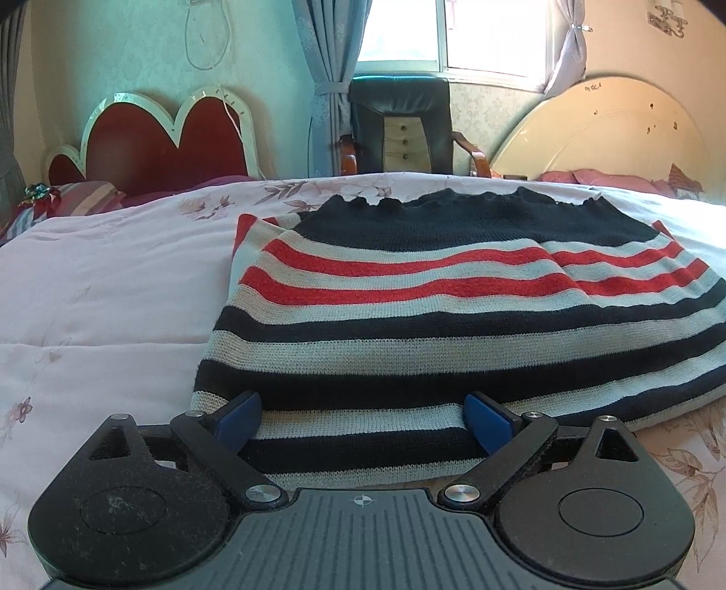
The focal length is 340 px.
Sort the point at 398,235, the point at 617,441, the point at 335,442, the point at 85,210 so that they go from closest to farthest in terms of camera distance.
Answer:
the point at 617,441 < the point at 335,442 < the point at 398,235 < the point at 85,210

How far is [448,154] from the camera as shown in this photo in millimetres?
1368

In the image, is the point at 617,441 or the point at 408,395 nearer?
the point at 617,441

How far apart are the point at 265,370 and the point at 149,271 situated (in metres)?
0.209

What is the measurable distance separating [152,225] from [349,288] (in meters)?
0.312

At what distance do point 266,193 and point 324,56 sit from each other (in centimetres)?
116.0

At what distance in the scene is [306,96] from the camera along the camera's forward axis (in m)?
1.319

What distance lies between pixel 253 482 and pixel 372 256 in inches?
8.03

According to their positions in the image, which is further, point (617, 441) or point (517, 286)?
point (517, 286)

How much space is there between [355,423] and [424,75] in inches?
65.64

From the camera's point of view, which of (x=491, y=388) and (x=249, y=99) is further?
(x=249, y=99)

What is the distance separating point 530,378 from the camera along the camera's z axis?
0.147 m

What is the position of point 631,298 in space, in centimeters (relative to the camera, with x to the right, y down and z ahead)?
(19.1, -1.1, 18.5)

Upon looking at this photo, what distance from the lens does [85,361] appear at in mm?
187

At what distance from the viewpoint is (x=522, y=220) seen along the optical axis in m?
0.297

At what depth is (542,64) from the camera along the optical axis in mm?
1180

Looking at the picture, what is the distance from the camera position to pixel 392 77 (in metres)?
1.197

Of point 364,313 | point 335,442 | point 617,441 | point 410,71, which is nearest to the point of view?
point 617,441

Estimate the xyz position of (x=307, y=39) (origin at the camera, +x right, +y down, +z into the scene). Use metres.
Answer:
(-0.224, -1.129, 1.041)

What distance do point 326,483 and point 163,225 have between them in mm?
371

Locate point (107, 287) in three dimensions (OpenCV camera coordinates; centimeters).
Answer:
(-24.6, -2.7, 26.0)

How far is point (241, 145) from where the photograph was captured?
1.384 m

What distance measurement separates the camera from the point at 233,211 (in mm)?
366
